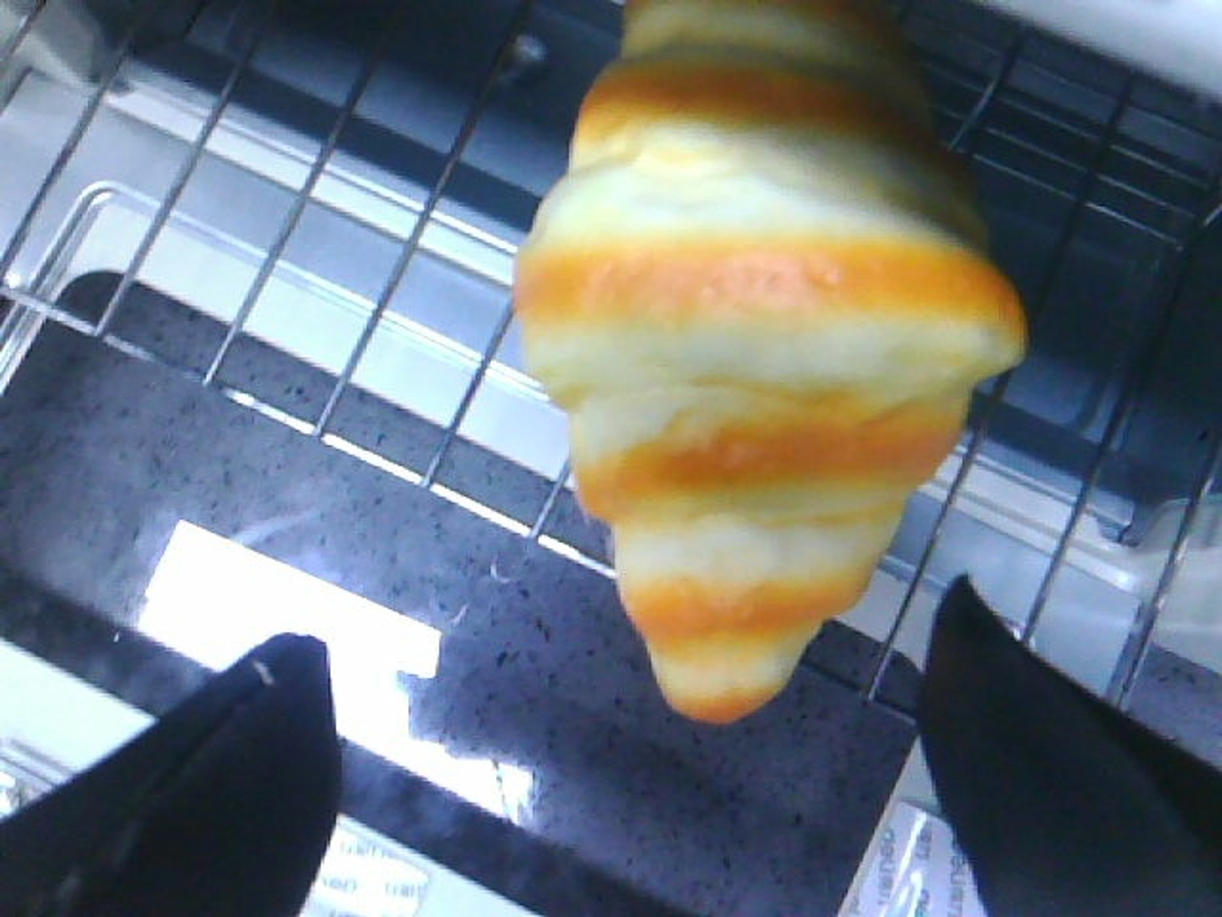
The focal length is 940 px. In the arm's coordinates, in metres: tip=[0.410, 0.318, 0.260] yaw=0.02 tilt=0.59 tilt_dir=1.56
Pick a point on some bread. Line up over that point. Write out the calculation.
Bread: at (766, 310)
Spot straight below the gripper: (616, 673)
Gap right in the picture ≈ 0.021 m
Gap up in the picture ≈ 0.053 m
Picture right, in the arm's axes = (cos(yaw), sin(yaw)) = (cos(0.02), sin(0.02)) = (1.000, 0.020)
Picture up, in the arm's axes = (-sin(yaw), cos(yaw)) = (-0.020, 1.000)
Move = gap right · picture right + gap up · picture up = 0.021 · (1.000, 0.020) + 0.053 · (-0.020, 1.000) = (0.020, 0.053) m
New position = tip + move = (0.410, 0.318) + (0.020, 0.053) = (0.430, 0.371) m
Distance to move = √(0.020² + 0.053²) = 0.057 m
Lined up before the move (within 0.02 m)? 0.057 ≥ 0.02, so no
